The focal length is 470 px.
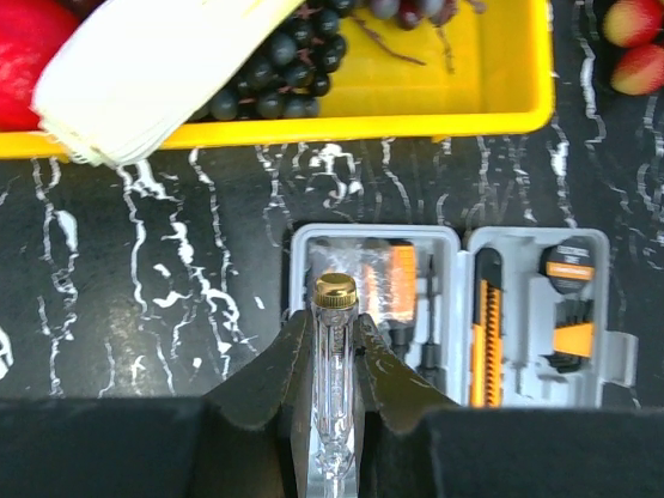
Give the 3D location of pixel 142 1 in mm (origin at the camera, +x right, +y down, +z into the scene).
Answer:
(-85, -112, 213)

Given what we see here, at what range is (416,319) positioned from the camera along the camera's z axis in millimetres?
337

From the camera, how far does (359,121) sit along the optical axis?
28.0 cm

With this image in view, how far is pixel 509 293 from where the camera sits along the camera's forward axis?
14.29 inches

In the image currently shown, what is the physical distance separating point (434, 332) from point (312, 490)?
5.78 inches

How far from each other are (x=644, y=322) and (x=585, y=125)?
7.12 inches

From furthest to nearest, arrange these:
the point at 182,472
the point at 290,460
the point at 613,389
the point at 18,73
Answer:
the point at 613,389
the point at 18,73
the point at 290,460
the point at 182,472

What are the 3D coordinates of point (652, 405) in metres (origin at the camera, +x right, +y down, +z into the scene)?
(0.289, 0.141, 0.408)

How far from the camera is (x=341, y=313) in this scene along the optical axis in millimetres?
138

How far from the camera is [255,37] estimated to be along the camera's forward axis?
244mm

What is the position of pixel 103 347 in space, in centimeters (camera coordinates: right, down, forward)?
(-15.3, 6.6, 31.0)

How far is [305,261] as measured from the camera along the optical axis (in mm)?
315

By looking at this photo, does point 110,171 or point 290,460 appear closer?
point 290,460

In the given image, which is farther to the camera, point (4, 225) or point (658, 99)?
point (658, 99)

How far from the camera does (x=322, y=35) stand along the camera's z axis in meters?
0.30

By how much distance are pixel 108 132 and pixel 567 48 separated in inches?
13.89

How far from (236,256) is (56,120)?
0.14 meters

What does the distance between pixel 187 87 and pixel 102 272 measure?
0.15 metres

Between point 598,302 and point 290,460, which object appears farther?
point 598,302

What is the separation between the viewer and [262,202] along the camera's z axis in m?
0.33

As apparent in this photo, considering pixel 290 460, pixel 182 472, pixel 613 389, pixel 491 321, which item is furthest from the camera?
pixel 613 389

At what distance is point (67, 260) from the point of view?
11.97 inches

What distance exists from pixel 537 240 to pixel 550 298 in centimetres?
4.7
